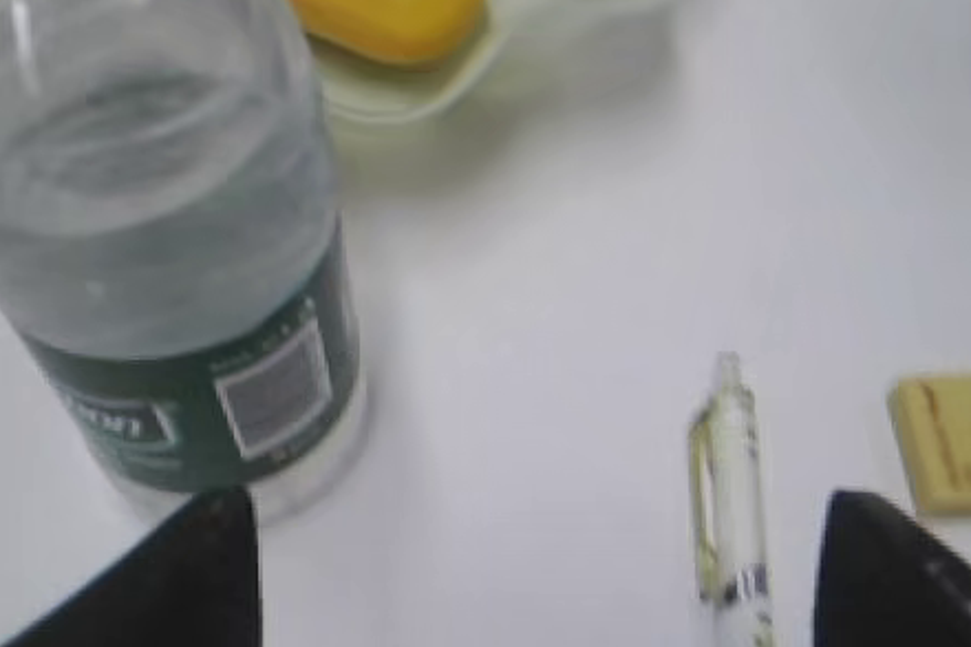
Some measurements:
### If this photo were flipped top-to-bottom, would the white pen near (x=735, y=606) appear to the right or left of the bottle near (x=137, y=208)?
Right.

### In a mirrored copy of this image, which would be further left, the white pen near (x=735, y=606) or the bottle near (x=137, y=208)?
The white pen.

